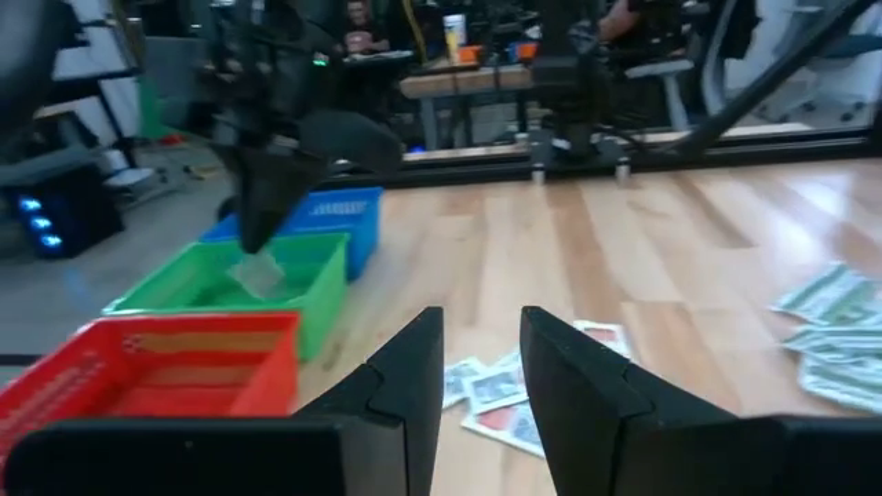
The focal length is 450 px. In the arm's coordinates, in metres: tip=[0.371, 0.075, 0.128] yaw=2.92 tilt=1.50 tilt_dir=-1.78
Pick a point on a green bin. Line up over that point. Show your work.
Green bin: pixel (190, 287)
Going straight down, the gripper lands: below the picture
Offset right in the picture ~ -0.250 m
Offset up in the picture ~ 0.248 m
Picture right, in the arm's axes = (cos(yaw), sin(yaw)) = (cos(2.92), sin(2.92)) = (-0.976, 0.220)
Picture up, in the arm's axes = (-sin(yaw), cos(yaw)) = (-0.220, -0.976)
Move = offset right * picture right + offset up * picture up = -0.250 * (-0.976, 0.220) + 0.248 * (-0.220, -0.976) = (0.189, -0.297) m
Goal = tip + move = (0.371, 0.075) + (0.189, -0.297) = (0.560, -0.222) m
Length of the move = sqrt(0.189**2 + (-0.297)**2) = 0.352 m
Lined up before the move (within 0.02 m)? 0.352 >= 0.02, so no
